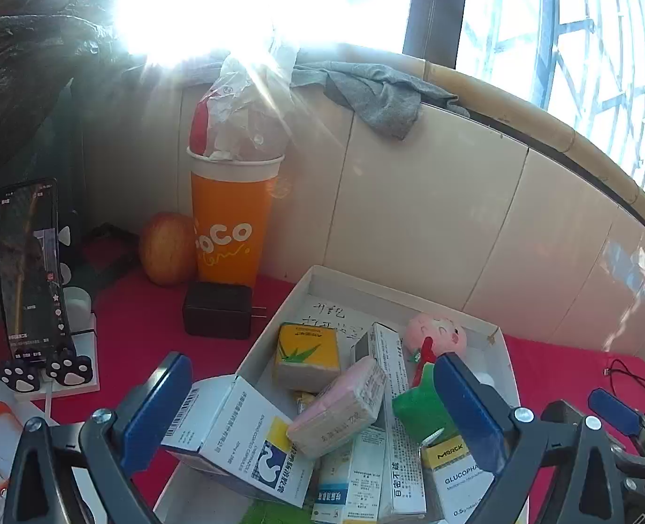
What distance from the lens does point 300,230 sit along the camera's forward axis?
332 millimetres

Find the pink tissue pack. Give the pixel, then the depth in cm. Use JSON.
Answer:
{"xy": [339, 413], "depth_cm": 13.6}

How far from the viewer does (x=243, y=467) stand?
0.369ft

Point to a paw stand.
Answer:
[70,368]

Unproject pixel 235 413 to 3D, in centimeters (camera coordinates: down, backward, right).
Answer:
(7.6, -12.6, -4.3)

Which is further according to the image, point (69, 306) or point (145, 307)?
point (145, 307)

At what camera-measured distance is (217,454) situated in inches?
4.18

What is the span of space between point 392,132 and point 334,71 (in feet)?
0.297

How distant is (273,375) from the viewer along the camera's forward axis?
0.688 ft

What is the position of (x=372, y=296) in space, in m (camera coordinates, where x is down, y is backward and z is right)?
(0.040, -0.334, 0.058)

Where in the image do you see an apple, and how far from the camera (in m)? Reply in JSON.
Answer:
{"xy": [168, 249], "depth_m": 0.273}

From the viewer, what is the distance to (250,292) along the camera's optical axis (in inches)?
10.98

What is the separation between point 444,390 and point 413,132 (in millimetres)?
248

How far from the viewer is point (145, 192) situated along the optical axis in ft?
1.071

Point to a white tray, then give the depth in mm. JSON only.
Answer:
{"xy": [388, 308], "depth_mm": 334}

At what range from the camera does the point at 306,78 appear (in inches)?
9.55

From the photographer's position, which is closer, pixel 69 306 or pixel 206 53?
pixel 69 306

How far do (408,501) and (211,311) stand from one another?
221 millimetres

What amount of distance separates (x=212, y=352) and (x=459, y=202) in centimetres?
29.9

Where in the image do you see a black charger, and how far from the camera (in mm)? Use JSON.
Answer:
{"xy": [217, 310], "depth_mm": 250}

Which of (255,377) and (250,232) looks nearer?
(255,377)

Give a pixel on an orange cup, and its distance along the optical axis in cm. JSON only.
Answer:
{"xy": [227, 223], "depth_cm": 23.9}

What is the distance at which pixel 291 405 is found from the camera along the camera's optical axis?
0.723 ft
